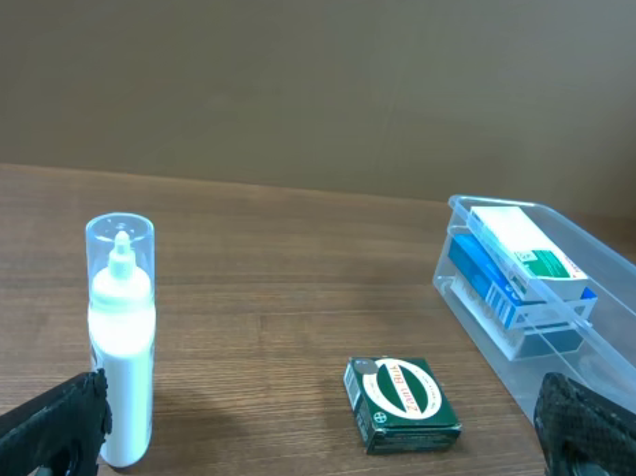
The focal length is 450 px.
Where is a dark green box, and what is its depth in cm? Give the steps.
Pixel: (404, 415)
Endpoints: (352, 406), (446, 400)
Apparent size = sqrt((446 - 352)**2 + (406 - 400)**2) = 94 px
True size ~ 6.5 cm
Depth = focal length * true size / apparent size = 450 * 6.5 / 94 = 31.1 cm
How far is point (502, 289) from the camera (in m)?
0.37
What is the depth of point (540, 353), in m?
0.35
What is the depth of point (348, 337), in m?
0.38
